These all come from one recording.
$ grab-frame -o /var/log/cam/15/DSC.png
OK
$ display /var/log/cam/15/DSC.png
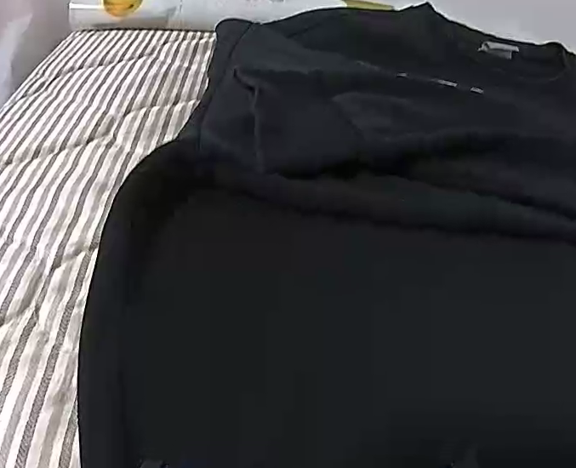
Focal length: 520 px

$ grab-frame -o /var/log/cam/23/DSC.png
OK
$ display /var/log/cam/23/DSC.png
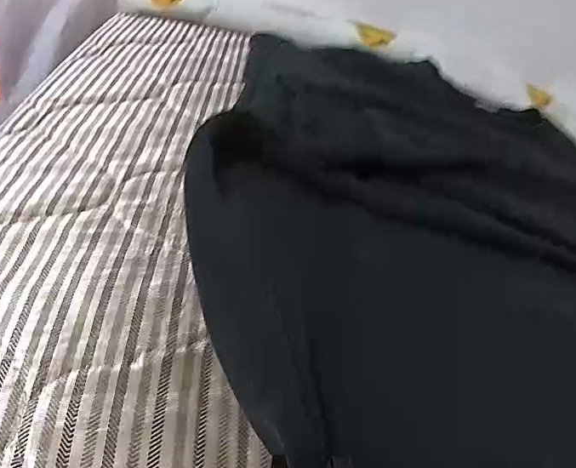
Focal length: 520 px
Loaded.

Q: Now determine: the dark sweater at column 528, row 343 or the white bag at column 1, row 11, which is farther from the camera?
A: the white bag
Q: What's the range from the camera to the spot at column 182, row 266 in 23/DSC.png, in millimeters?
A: 244mm
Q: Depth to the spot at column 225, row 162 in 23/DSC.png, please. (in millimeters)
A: 277mm
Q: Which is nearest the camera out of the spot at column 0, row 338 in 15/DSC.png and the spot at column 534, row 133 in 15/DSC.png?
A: the spot at column 0, row 338 in 15/DSC.png
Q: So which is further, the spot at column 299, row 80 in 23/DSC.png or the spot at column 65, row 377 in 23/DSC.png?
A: the spot at column 299, row 80 in 23/DSC.png
